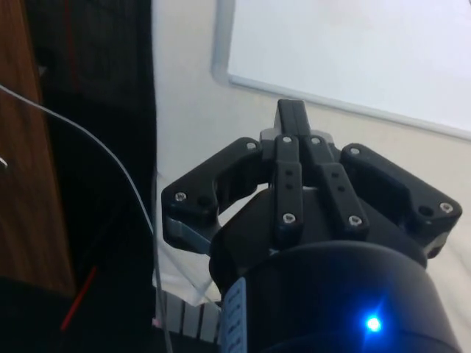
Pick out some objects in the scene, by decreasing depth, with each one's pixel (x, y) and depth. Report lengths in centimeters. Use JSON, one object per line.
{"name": "brown wooden panel", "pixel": [34, 246], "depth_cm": 96.7}
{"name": "white board", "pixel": [402, 61], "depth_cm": 49.5}

